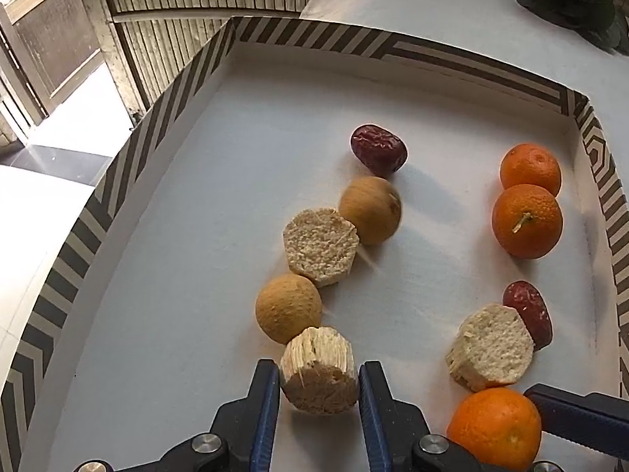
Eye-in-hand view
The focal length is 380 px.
- width across the red date at (379, 149): 2.7 cm
- d(the red date at (379, 149), the striped-rim tray at (69, 264)): 13.7 cm
- measured depth of the striped-rim tray at (69, 264): 12.0 cm
